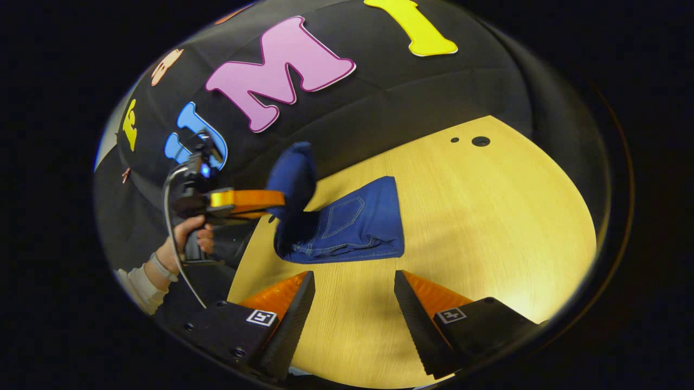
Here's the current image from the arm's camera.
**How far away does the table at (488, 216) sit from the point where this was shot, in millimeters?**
220

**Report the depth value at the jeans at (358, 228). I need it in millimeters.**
354

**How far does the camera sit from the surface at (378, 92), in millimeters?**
376

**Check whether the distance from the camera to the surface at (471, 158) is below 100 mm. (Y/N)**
N.

